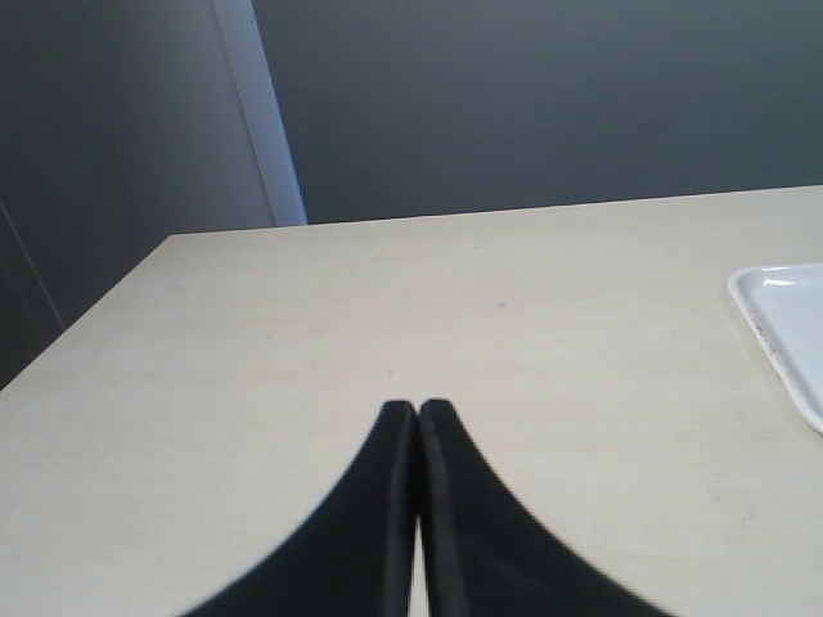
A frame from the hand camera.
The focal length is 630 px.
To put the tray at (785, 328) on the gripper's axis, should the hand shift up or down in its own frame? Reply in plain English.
For pointing at the tray at (785, 328), the required vertical shift in the tool frame is down.
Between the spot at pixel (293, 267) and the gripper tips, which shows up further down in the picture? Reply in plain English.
The gripper tips are further down in the picture.
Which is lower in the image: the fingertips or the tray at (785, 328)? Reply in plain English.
The fingertips are lower in the image.
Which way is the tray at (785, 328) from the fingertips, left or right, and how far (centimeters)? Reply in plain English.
The lateral shift required before the jaws line up with the tray at (785, 328) is 26.4 centimeters to the right.
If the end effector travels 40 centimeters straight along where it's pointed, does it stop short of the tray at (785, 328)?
No
